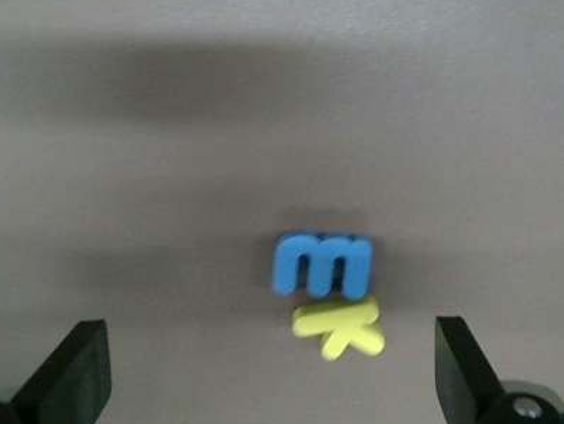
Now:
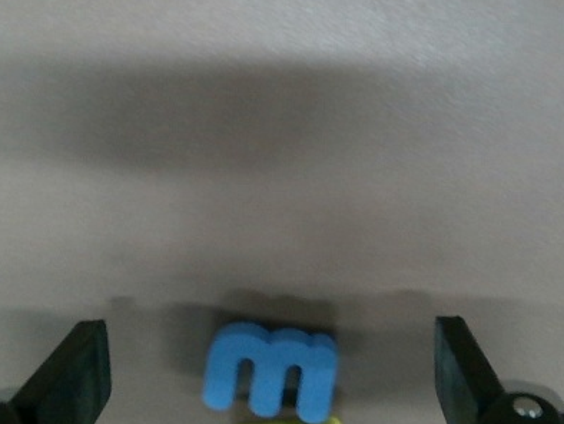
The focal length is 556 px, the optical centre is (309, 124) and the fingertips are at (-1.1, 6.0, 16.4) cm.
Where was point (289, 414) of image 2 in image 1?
[337, 295]
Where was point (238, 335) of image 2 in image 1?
[297, 237]
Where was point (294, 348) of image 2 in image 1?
[339, 244]
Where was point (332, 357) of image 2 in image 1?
[368, 249]
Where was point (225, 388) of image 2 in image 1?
[289, 277]
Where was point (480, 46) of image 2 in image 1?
[465, 12]
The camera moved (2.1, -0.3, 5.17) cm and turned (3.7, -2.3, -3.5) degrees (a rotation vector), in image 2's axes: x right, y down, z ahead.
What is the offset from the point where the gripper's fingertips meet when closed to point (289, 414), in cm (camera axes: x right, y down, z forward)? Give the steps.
In image 1: (337, 295)
Lens distortion: small
Corrected for the turn = (337, 295) rotated by (-3.7, 2.3, 3.5) degrees = (348, 338)
Disparity in y = 338 - 414 = -76 px
Pixels from centre = 338 - 124 = 214 px
Depth = (focal length * move down - pixels from centre * move ahead) / disparity = (556 * (-0.3) - 214 * 5.17) / (-76) = (-166.8 - 1106.38) / (-76) = -1273.18 / (-76) = 16.8 cm
Right of the camera = (x - centre x) * depth / focal length = (289 - 309) * 16.8 / 556 = -0.6 cm
Down from the camera = (y - centre y) * depth / focal length = (414 - 124) * 16.8 / 556 = 8.8 cm
From the fingertips = (right, down, depth) - fingertips = (-0.6, 8.8, 16.8) - (-1.1, 6.0, 16.4) = (0.5, 2.8, 0.4) cm
Between the fingers? no
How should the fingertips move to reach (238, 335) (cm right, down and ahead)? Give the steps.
In image 1: (297, 237)
Lens distortion: small
Corrected for the turn = (297, 237) rotated by (-3.7, 2.3, 3.5) degrees = (311, 275)
Disparity in x = 311 - 238 = 73 px
Pixels from centre = 311 - 309 = 2 px
Depth = (focal length * move right - pixels from centre * move ahead) / disparity = (556 * 2.1 - 2 * 5.17) / 73 = (1167.6 - 10.34) / 73 = 1157.26 / 73 = 15.9 cm
Right of the camera = (x - centre x) * depth / focal length = (238 - 309) * 15.9 / 556 = -2.0 cm
Down from the camera = (y - centre y) * depth / focal length = (335 - 124) * 15.9 / 556 = 6.0 cm
From the fingertips = (right, down, depth) - fingertips = (-2.0, 6.0, 15.9) - (-1.1, 6.0, 16.4) = (-0.9, 0.0, -0.5) cm
Between the fingers? yes
